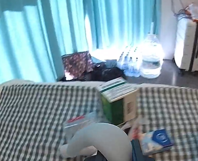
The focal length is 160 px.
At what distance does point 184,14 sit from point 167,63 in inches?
25.60

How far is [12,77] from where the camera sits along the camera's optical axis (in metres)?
0.863

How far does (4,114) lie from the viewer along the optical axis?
0.460m

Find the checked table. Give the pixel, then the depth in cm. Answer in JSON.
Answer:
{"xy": [22, 128], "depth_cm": 41.2}

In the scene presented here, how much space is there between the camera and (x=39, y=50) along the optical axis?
42.04 inches

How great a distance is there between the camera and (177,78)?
151.8 cm

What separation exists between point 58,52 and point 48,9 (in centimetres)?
41.2

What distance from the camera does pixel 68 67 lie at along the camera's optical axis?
161.1 cm

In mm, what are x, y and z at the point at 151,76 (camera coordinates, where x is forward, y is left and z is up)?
(1537, -529, 49)

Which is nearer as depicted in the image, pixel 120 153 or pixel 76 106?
pixel 120 153

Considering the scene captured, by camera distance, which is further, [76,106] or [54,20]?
[54,20]

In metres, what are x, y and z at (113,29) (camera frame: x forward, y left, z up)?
(1.960, -0.173, 0.664)

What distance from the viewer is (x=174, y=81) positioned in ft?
4.863

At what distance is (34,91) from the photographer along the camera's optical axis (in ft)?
1.702

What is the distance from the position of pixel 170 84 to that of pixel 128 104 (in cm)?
127.4

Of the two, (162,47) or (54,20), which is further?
(162,47)

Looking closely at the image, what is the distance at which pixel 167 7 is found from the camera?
1570mm

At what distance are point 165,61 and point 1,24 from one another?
5.737 feet

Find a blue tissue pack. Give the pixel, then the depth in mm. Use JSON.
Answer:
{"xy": [157, 141], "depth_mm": 303}
